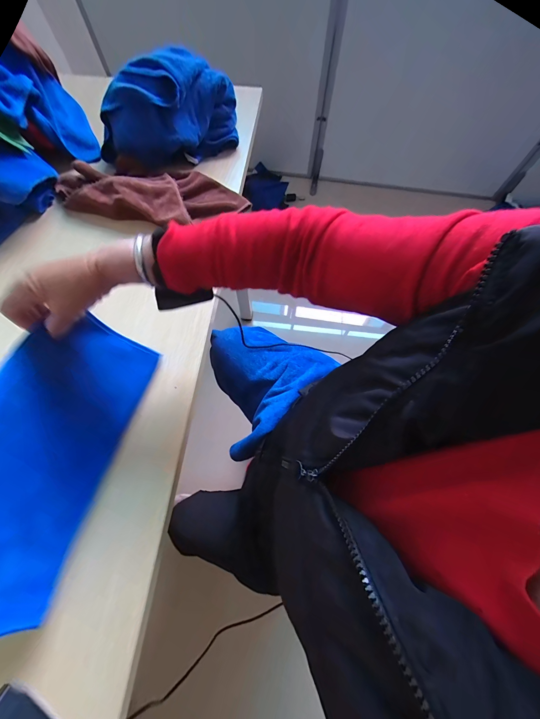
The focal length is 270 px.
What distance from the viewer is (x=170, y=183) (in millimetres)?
550

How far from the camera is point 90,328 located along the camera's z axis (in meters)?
0.375

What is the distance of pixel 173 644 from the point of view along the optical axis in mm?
512

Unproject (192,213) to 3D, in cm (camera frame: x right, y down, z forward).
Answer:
(-15.6, -29.4, 54.6)

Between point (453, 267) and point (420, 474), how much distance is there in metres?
0.150

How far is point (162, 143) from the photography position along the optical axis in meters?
0.553

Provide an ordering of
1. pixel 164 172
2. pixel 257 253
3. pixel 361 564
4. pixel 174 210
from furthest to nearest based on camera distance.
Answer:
pixel 164 172 > pixel 174 210 > pixel 257 253 > pixel 361 564

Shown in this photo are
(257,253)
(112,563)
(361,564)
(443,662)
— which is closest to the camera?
(443,662)

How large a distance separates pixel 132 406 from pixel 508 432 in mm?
435

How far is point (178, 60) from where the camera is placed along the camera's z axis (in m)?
0.533

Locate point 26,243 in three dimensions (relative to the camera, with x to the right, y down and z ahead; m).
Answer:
(-0.492, -0.234, 0.549)

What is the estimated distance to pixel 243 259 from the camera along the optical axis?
11.04 inches

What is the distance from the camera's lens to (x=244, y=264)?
28.2 centimetres

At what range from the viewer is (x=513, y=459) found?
0.144m

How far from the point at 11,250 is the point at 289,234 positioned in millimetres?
614

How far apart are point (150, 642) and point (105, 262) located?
2.142 feet

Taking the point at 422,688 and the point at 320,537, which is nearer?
the point at 422,688

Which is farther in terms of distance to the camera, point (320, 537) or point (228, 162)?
point (228, 162)

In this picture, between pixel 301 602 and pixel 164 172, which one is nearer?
pixel 301 602

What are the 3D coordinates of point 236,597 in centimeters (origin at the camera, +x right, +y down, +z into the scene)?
(-7.5, 53.5, 61.1)

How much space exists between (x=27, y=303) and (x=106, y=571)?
0.326 m

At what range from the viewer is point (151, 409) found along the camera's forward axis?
0.422 meters

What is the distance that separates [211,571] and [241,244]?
70.5 cm
